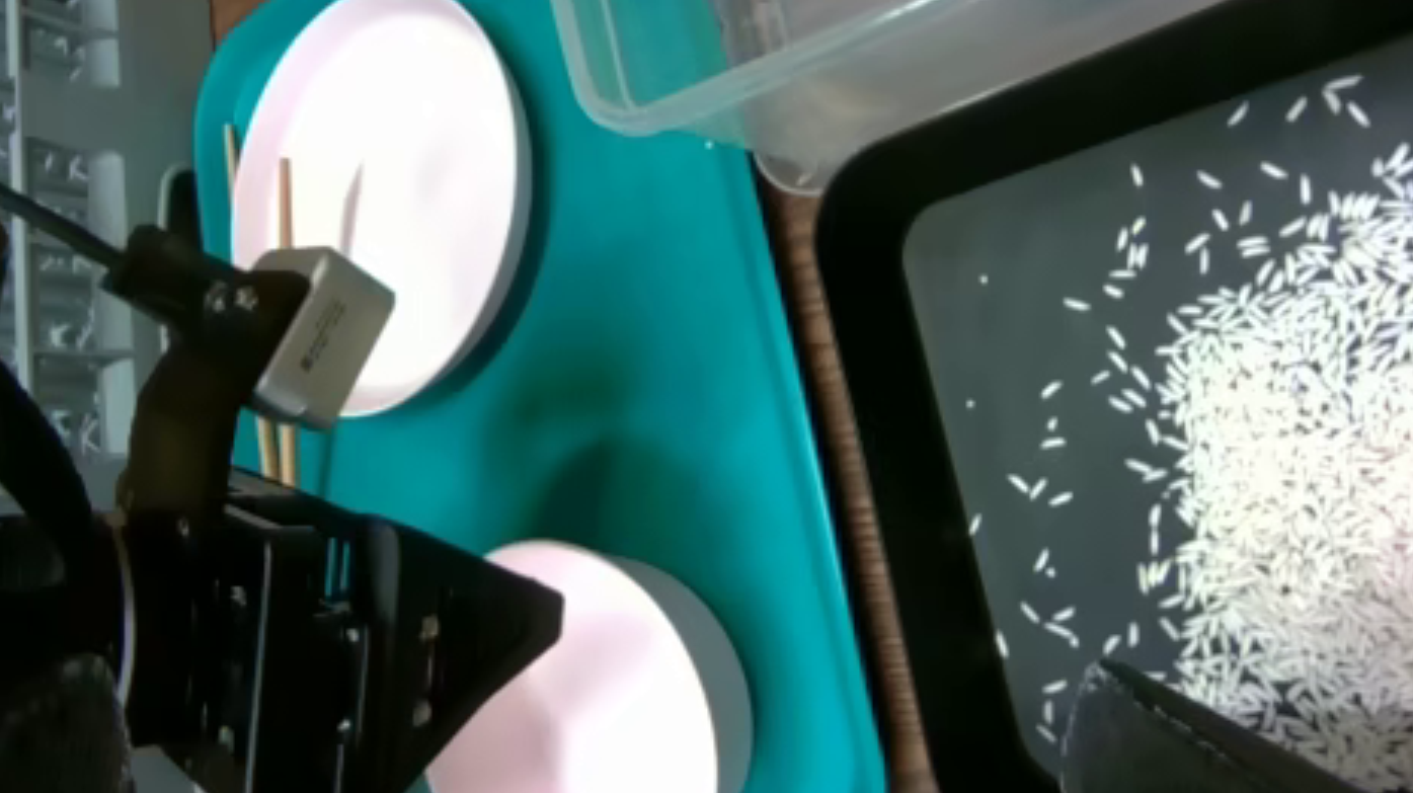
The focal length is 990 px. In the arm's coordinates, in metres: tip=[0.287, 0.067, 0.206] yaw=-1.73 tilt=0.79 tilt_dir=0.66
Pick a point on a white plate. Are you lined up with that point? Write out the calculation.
White plate: pixel (387, 98)
Going straight down, the gripper lands at: (1060, 531)
Error right in the image ≈ -0.269 m
Error up in the image ≈ 0.170 m
Image right, in the arm's axes = (cos(yaw), sin(yaw)) = (cos(-1.73), sin(-1.73)) = (-0.159, -0.987)
Image up, in the arm's axes = (-sin(yaw), cos(yaw)) = (0.987, -0.159)
Move = error right * image right + error up * image up = -0.269 * (-0.159, -0.987) + 0.170 * (0.987, -0.159) = (0.211, 0.238) m
New position = tip + move = (0.287, 0.067) + (0.211, 0.238) = (0.498, 0.305) m
Length of the move = sqrt(0.211^2 + 0.238^2) = 0.318 m
Lined up (within 0.02 m)? 0.318 >= 0.02, so no
